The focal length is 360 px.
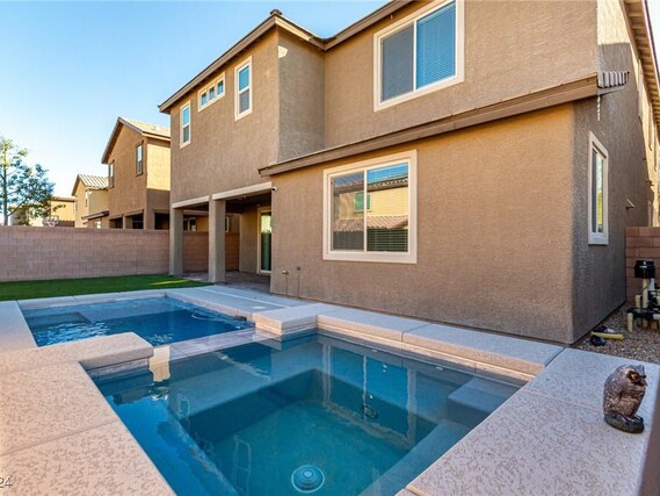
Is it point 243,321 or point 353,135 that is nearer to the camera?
point 243,321

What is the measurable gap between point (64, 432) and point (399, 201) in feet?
20.9

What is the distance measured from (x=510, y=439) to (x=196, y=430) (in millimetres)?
2725

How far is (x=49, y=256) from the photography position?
45.0ft

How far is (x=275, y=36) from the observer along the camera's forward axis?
33.8 feet

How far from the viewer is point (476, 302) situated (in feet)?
20.5

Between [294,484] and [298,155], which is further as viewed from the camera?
[298,155]

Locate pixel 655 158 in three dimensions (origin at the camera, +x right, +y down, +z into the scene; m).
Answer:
(14.84, -4.07, 16.97)

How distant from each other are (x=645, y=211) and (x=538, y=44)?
31.2 feet

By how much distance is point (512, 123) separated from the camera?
5837 millimetres

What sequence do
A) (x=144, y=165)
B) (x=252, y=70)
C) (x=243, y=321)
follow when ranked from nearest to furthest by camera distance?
(x=243, y=321) < (x=252, y=70) < (x=144, y=165)

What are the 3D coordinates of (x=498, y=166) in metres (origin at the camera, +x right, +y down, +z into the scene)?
(2.74, -1.32, 5.98)

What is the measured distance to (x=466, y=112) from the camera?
6091mm

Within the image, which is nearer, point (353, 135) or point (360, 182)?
point (360, 182)

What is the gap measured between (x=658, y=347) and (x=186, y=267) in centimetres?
1688

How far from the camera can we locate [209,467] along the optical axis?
9.42ft

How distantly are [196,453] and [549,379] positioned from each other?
3.47 meters

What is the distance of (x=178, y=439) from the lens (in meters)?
3.24

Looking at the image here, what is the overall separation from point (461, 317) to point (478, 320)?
1.00 feet

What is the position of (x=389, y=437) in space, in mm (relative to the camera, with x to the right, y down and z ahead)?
(556, 1788, 3424)

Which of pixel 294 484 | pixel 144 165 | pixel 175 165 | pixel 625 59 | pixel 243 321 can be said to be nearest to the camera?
pixel 294 484

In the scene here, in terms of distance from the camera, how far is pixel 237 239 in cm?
1907

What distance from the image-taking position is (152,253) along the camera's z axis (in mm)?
16387
